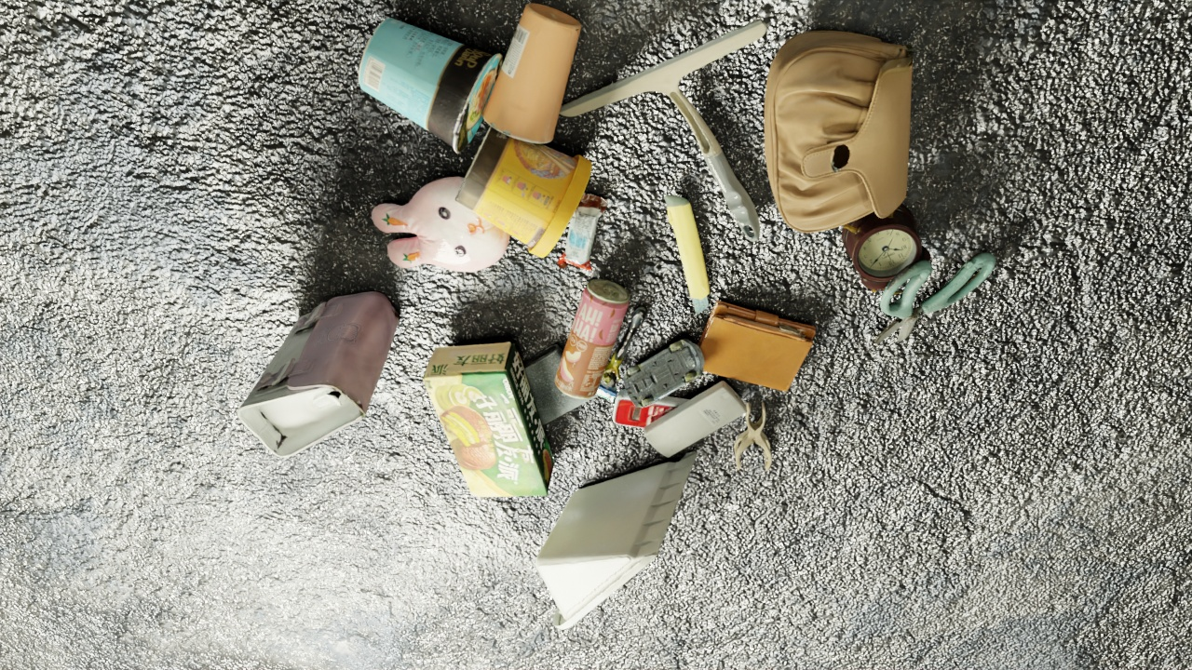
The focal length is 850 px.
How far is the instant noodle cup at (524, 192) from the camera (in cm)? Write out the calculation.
Edges: (472, 162), (574, 214)
Actual span parallel to the image plane ≈ 12.3 cm
Apparent span = sqrt((574 - 472)^2 + (214 - 162)^2) = 114 px
Distance = focal length * actual span / apparent span = 850 * 12.3 / 114 = 91.7 cm
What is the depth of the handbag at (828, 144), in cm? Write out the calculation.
Edges: (835, 30), (835, 228)
Actual span parallel to the image plane ≈ 20.3 cm
Apparent span = 228 - 30 = 198 px
Distance = focal length * actual span / apparent span = 850 * 20.3 / 198 = 87.1 cm
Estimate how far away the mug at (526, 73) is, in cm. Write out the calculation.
Edges: (560, 10), (513, 138)
Actual span parallel to the image plane ≈ 14.0 cm
Apparent span = sqrt((560 - 513)^2 + (138 - 10)^2) = 136 px
Distance = focal length * actual span / apparent span = 850 * 14.0 / 136 = 87.5 cm
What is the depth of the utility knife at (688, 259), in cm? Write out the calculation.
Edges: (674, 194), (705, 308)
Actual span parallel to the image plane ≈ 14.2 cm
Apparent span = sqrt((705 - 674)^2 + (308 - 194)^2) = 118 px
Distance = focal length * actual span / apparent span = 850 * 14.2 / 118 = 102.3 cm
